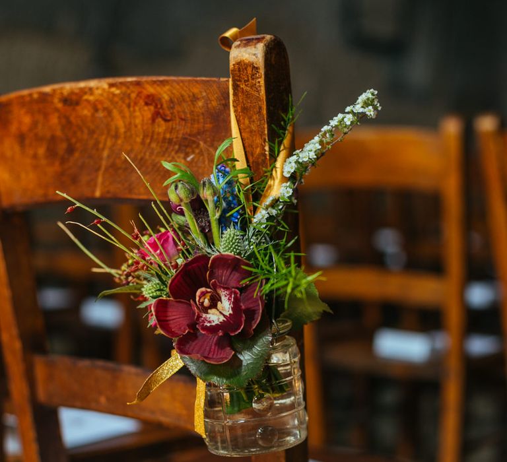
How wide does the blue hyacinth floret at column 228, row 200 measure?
1.4 cm.

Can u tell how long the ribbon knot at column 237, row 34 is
2.7 cm.

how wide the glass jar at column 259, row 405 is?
6.8 cm.

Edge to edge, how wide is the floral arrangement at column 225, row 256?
16.9 cm.

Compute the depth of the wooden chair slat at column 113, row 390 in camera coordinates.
94.2 cm.

